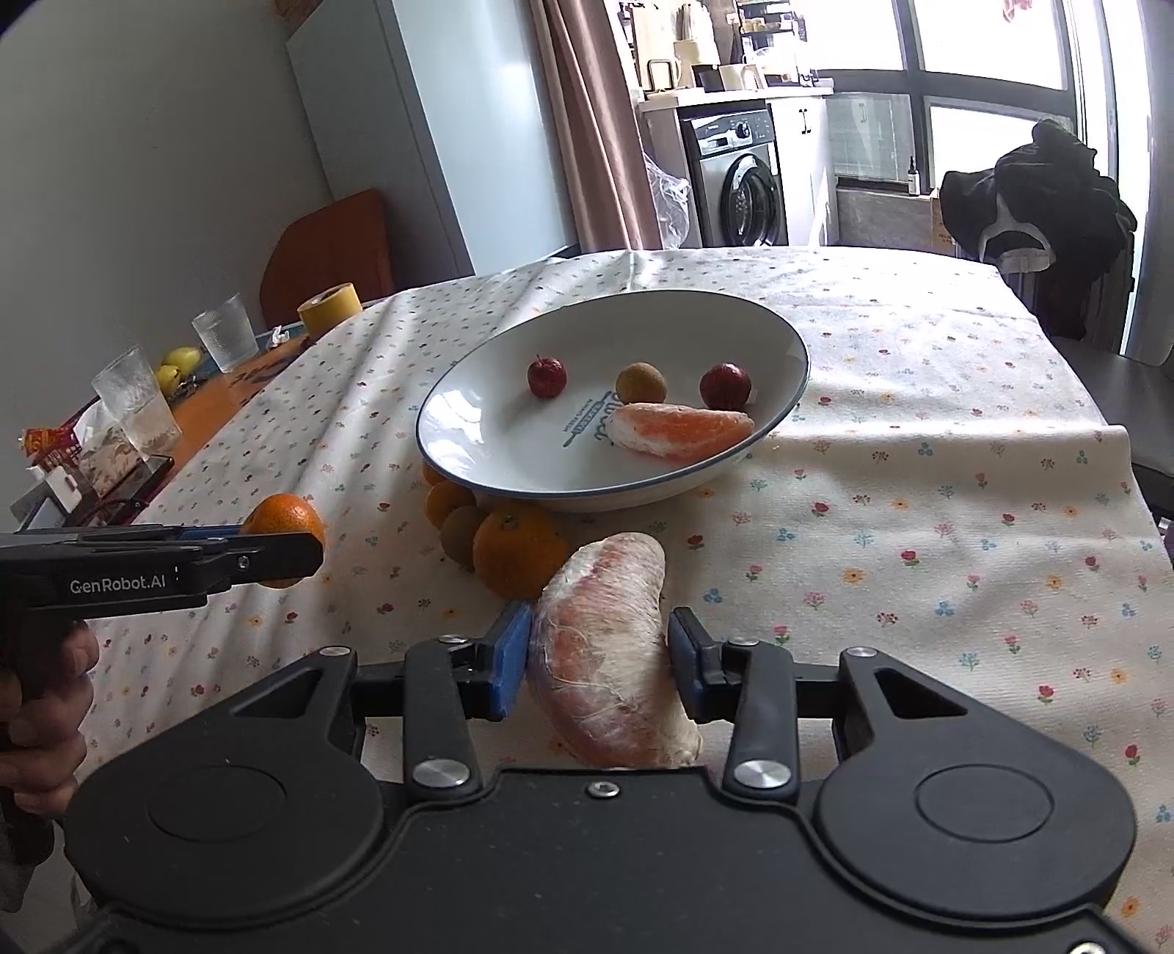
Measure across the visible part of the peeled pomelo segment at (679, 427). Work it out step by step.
Physical size ≈ 2.5 cm
Opposite edges: (676, 460), (682, 406)
Size in pixels = √((682 - 676)² + (460 - 406)²) = 54 px
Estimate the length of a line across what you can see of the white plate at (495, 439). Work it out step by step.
Physical size ≈ 19.5 cm
Opposite edges: (417, 441), (808, 363)
Size in pixels = √((808 - 417)² + (441 - 363)²) = 399 px
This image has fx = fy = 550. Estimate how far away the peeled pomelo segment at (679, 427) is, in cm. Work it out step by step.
Distance from the camera = focal length · physical size / size in pixels = 550 · 2.5 / 54 = 25.5 cm
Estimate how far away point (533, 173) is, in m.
1.117
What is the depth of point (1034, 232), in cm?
74.2
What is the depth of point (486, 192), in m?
1.045
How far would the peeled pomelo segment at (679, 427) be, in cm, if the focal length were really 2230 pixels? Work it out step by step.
Distance from the camera = focal length · physical size / size in pixels = 2230 · 2.5 / 54 = 103.2 cm
